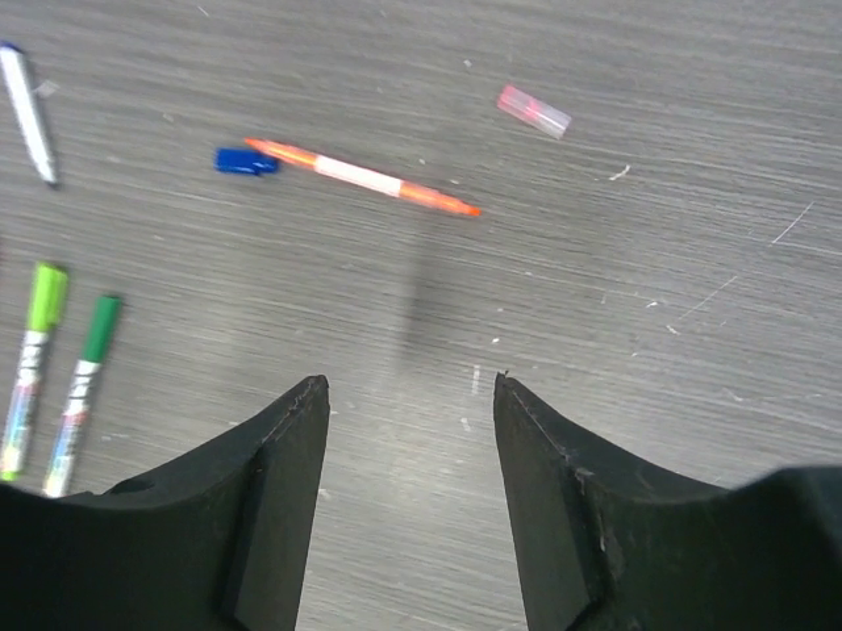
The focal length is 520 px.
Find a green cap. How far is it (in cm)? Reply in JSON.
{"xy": [107, 312], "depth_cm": 30.5}
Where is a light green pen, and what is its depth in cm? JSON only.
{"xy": [50, 279], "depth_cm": 30.7}
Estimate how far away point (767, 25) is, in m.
0.26
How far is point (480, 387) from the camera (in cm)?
29.3
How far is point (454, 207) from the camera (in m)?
0.28
